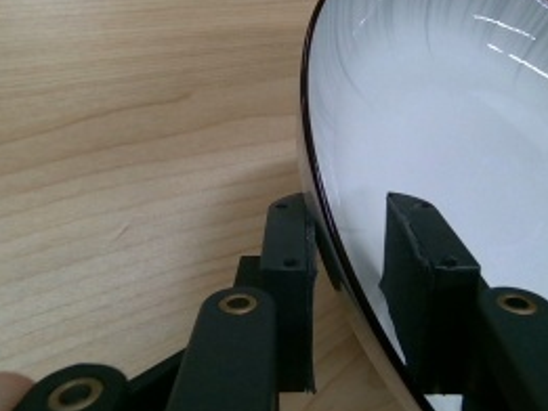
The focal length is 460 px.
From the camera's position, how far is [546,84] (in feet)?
0.63

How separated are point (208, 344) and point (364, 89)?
0.410 ft

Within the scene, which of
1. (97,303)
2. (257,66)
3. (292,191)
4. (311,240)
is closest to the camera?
(311,240)

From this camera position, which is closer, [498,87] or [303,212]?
[303,212]

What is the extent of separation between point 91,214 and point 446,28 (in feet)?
0.50

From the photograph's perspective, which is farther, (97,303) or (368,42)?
(368,42)

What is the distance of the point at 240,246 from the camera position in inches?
6.63

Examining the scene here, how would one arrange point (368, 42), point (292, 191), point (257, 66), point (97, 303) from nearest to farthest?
point (97, 303)
point (368, 42)
point (292, 191)
point (257, 66)

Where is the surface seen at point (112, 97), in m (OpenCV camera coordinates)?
(-0.061, -0.041, 0.178)

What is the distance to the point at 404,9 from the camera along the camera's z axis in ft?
0.56

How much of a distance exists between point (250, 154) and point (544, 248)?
122mm

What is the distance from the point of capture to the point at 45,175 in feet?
0.51

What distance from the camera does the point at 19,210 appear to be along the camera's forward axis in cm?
14.8

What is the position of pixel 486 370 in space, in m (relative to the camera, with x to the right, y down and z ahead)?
(0.033, 0.026, 0.069)

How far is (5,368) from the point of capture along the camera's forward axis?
0.421 ft

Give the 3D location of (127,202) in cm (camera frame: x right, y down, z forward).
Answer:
(-5.0, -0.1, 16.1)

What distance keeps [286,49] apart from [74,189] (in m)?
0.12

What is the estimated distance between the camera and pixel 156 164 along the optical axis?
172 millimetres

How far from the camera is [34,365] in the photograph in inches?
5.15

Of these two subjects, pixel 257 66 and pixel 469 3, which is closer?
pixel 469 3

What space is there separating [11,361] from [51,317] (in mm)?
15

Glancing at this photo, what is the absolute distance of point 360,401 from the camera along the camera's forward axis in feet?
0.52

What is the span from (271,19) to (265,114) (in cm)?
6.1
